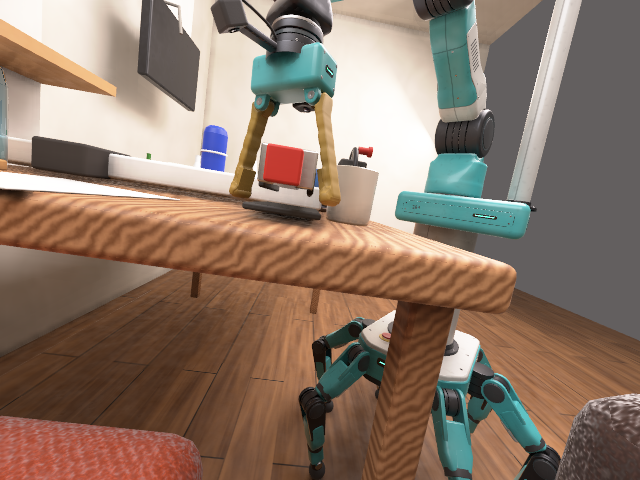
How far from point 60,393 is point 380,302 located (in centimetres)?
203.5

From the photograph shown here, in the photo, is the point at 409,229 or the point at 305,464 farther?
the point at 409,229

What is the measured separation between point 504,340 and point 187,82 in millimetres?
2736

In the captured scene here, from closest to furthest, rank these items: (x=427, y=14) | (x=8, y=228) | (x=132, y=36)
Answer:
(x=8, y=228)
(x=427, y=14)
(x=132, y=36)

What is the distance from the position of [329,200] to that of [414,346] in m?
0.185

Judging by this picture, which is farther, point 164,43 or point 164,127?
point 164,127

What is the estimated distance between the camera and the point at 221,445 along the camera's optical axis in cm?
84.0

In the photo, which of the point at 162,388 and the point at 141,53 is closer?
the point at 162,388

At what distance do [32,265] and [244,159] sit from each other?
4.365 ft

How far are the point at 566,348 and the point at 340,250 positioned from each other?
2671mm

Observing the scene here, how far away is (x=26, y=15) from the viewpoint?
81.3cm

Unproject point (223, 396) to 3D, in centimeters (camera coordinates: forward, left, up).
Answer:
(103.7, 36.2, -58.7)

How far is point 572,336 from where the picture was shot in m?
2.328

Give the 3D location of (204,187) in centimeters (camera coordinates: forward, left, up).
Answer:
(53.6, 22.4, 10.2)

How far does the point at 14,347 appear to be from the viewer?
3.622ft

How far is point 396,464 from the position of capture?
324mm

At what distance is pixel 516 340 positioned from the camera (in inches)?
80.45

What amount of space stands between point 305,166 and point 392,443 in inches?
13.00

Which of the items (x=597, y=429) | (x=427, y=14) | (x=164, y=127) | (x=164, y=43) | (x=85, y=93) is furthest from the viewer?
(x=164, y=127)

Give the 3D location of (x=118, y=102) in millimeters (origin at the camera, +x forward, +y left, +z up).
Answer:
(1464, 1066, 727)

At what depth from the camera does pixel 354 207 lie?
44.6 centimetres

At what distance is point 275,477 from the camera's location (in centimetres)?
77.0

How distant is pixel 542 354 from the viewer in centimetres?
187.1
